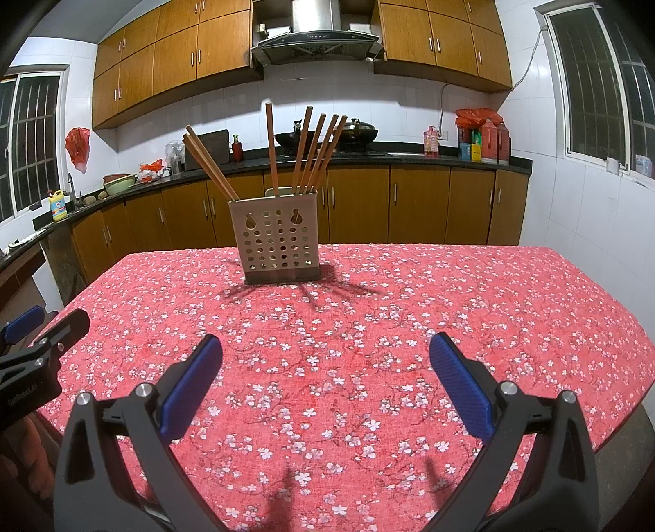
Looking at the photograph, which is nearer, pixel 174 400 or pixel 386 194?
pixel 174 400

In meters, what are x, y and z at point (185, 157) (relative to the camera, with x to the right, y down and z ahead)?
(-1.206, -0.933, 1.758)

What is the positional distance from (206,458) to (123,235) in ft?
6.32

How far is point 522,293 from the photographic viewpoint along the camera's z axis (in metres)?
0.34

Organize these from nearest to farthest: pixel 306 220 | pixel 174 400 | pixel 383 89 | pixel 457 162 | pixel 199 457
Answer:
pixel 174 400
pixel 199 457
pixel 306 220
pixel 457 162
pixel 383 89

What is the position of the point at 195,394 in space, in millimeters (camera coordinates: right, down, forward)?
(-50, 49, 78)

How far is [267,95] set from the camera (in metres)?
1.64

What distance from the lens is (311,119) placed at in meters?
1.74

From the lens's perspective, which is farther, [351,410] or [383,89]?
[383,89]

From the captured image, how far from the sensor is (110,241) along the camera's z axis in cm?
126.5

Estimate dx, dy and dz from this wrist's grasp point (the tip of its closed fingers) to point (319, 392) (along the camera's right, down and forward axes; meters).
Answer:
(-0.007, 0.085, 0.092)

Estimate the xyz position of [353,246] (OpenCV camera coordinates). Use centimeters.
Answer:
(5.7, -4.4, 53.3)

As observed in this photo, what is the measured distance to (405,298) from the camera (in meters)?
0.36

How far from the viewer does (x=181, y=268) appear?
1.549 ft

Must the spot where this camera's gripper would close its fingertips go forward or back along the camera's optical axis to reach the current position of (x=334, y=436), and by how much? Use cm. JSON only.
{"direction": "forward", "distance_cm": 4.9}

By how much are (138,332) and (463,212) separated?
1794 mm

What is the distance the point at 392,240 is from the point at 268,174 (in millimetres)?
890

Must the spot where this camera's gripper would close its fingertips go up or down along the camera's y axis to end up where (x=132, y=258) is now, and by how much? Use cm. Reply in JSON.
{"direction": "up", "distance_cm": 6.0}

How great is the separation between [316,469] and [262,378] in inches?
4.47

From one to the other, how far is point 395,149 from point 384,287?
181.6 centimetres

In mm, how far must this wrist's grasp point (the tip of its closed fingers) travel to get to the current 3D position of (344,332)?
176

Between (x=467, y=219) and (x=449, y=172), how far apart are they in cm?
35.9

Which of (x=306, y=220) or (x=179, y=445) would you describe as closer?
(x=179, y=445)

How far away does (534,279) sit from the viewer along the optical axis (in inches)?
14.83

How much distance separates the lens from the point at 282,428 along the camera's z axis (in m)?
0.18

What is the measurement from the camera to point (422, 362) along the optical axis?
0.24 metres

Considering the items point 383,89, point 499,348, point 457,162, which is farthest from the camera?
point 383,89
